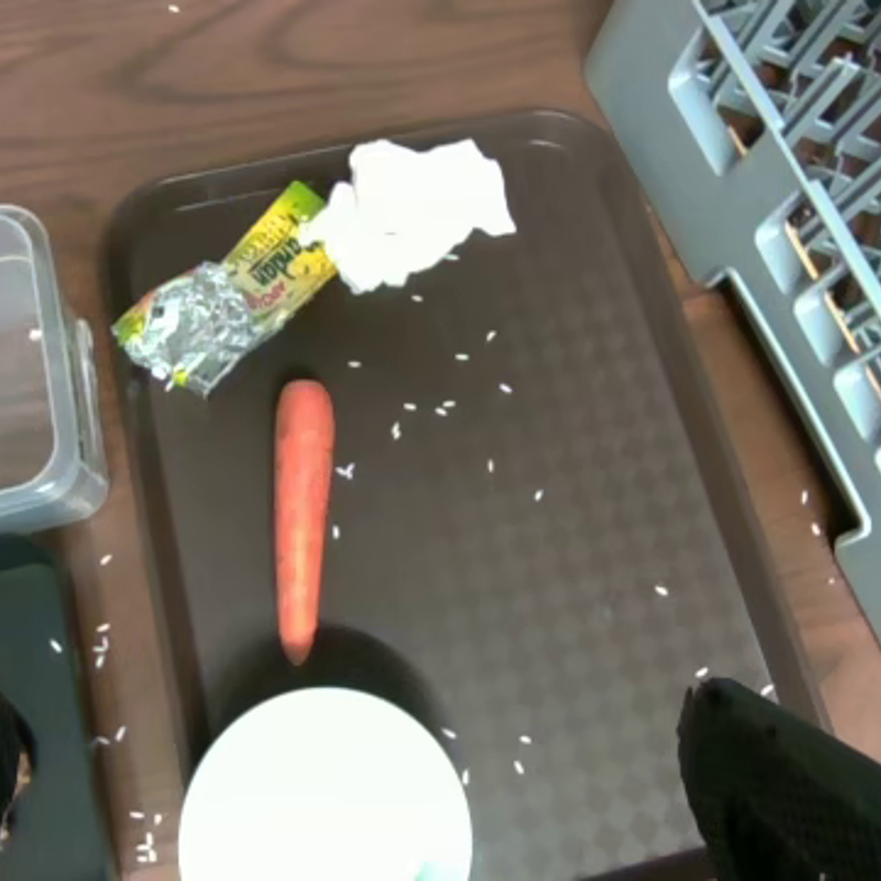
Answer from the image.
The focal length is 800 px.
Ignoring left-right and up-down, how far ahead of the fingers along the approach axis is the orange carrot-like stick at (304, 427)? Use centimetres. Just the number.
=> 28.1
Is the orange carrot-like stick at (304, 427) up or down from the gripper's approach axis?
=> down
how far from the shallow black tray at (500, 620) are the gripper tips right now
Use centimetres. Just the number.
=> 31.2
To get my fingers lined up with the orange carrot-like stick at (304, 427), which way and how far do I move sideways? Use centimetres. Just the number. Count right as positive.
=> -2.3
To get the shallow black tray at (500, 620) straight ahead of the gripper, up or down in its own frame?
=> down
